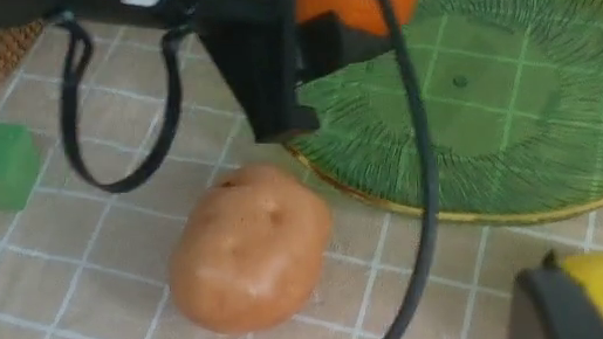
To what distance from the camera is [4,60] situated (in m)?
0.621

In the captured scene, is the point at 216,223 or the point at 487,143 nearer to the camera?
the point at 216,223

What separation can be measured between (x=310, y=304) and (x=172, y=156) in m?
0.120

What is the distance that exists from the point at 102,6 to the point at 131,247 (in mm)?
226

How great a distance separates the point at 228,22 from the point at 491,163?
23.0 centimetres

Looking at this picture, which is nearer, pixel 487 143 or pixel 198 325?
pixel 198 325

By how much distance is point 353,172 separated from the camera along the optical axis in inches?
22.28

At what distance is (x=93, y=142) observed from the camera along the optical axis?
59.5cm

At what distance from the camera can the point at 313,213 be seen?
506 mm

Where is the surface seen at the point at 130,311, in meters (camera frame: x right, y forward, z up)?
(-0.085, 0.529, -0.071)

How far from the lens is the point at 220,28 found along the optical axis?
1.301ft

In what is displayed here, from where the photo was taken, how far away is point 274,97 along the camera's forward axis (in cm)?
40.9

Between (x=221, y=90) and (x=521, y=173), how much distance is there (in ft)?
0.568

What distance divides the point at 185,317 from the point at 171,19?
0.197 metres

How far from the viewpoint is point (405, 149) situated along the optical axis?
22.85 inches

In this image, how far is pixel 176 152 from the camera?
1.935ft

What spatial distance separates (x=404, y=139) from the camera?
1.922ft

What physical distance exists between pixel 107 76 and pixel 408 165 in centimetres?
18.6

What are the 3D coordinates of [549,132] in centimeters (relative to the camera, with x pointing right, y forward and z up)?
(13.3, 58.9, 2.1)

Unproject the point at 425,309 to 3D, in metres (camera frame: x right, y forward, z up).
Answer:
(0.059, 0.526, -0.067)
